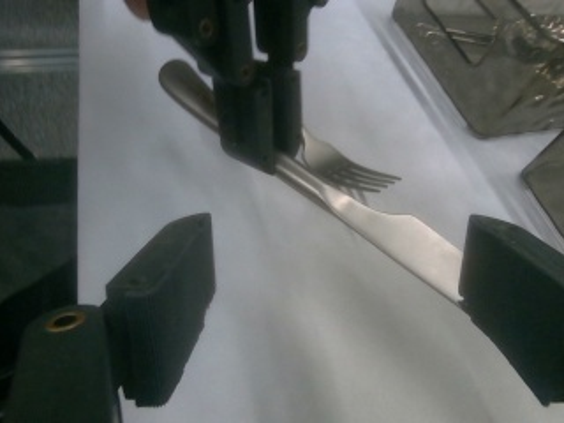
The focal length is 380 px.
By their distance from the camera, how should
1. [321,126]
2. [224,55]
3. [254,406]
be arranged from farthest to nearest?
[321,126]
[254,406]
[224,55]

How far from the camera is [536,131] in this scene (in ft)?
0.876

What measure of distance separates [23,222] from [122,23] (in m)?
0.149

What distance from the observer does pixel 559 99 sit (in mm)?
236

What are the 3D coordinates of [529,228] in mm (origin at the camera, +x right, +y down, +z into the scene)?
(148, 10, 220)

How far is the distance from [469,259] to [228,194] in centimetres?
13.3

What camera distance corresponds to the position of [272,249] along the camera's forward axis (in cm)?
18.8

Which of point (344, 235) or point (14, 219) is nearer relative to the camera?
point (344, 235)

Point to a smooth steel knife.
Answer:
[388,231]

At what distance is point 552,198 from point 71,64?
124.1cm

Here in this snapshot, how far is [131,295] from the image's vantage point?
0.215 feet

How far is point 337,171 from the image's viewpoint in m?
0.219

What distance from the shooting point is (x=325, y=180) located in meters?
0.167

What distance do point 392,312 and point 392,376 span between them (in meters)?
0.029

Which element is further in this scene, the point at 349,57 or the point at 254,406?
the point at 349,57

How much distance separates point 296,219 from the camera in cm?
20.0

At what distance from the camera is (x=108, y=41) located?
25.2cm

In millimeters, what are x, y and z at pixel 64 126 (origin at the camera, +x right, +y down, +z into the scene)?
(-548, -216, 994)
